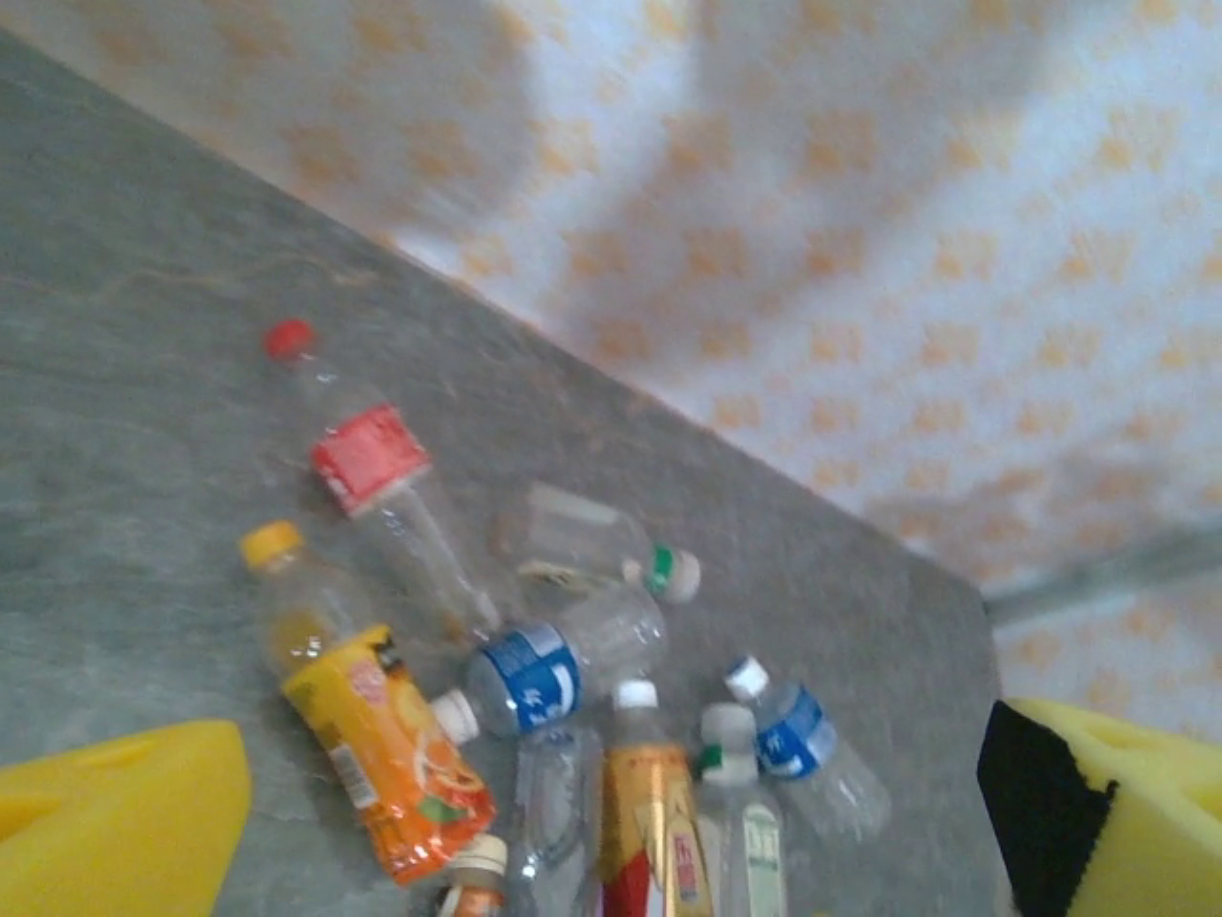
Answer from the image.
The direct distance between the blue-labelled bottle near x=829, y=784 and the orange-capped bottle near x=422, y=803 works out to 0.336 m.
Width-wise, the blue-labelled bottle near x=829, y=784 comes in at 0.062 m.
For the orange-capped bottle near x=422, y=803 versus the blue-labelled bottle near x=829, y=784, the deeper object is the blue-labelled bottle.
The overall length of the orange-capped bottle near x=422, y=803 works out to 0.200 m.
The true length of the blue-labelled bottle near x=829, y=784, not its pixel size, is 0.165 m.
